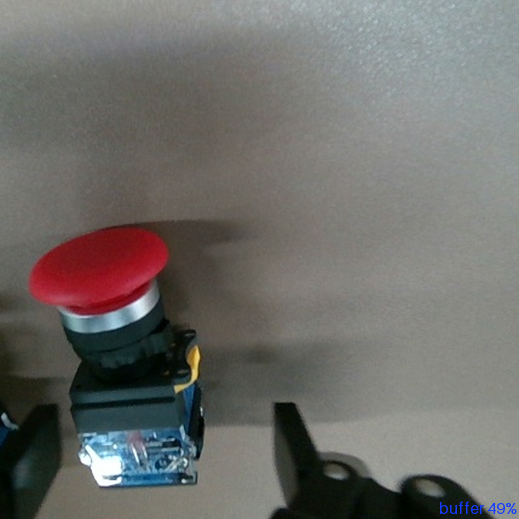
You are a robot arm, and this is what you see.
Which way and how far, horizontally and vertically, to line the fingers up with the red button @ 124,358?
Left by 1.1 cm and up by 3.1 cm
